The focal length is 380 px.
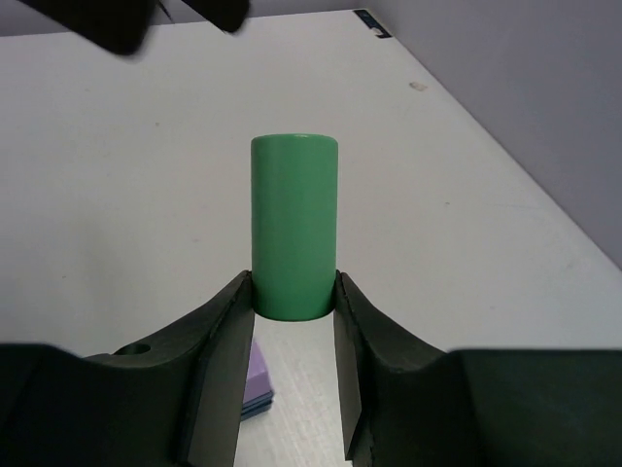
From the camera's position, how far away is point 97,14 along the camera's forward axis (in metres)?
0.15

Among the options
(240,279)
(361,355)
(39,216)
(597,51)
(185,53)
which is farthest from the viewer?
(185,53)

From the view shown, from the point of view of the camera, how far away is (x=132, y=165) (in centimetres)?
46.9

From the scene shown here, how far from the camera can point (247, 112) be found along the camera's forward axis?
0.56 meters

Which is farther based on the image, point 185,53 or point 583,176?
point 185,53

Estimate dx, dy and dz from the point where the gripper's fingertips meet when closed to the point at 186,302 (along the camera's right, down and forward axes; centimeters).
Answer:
(-11.9, 4.6, 23.2)

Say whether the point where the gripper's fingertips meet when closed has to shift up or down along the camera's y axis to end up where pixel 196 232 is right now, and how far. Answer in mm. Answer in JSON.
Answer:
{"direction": "up", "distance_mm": 25}

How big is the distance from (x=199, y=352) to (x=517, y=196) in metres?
0.58

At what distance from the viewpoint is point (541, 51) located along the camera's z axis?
51.6cm

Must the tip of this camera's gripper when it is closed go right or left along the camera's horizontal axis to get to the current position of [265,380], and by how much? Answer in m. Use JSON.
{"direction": "left", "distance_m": 0.029}

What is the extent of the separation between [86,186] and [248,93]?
271mm

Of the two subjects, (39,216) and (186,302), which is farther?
(39,216)

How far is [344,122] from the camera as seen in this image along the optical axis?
58.2 centimetres

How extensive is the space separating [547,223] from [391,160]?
23.5 cm

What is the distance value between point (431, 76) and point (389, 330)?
71.6 centimetres

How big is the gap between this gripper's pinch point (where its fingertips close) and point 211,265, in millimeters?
279

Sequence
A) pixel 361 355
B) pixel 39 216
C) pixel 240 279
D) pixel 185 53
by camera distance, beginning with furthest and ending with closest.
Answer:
pixel 185 53, pixel 39 216, pixel 240 279, pixel 361 355

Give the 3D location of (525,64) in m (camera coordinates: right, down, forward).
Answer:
(0.308, -0.251, 0.541)

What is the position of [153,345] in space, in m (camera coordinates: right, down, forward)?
(-0.032, 0.022, 0.077)

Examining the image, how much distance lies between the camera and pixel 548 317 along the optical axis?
1.442 ft

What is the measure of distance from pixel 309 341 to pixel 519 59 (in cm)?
50.2

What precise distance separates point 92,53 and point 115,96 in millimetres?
114

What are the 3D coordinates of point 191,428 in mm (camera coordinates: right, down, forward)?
(-22, 35, 69)

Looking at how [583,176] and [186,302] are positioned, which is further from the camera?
[583,176]

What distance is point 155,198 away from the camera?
1.463ft

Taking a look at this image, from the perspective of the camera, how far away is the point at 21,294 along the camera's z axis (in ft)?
1.18

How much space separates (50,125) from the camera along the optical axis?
48.5cm
